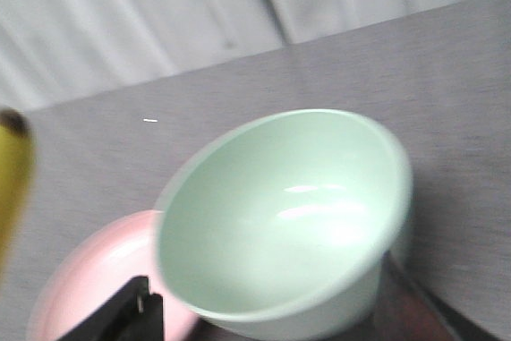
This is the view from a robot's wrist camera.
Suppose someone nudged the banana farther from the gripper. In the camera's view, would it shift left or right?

left

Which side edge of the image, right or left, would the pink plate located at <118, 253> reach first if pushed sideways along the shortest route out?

left

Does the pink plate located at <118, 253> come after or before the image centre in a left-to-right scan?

before

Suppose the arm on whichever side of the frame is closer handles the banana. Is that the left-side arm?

yes

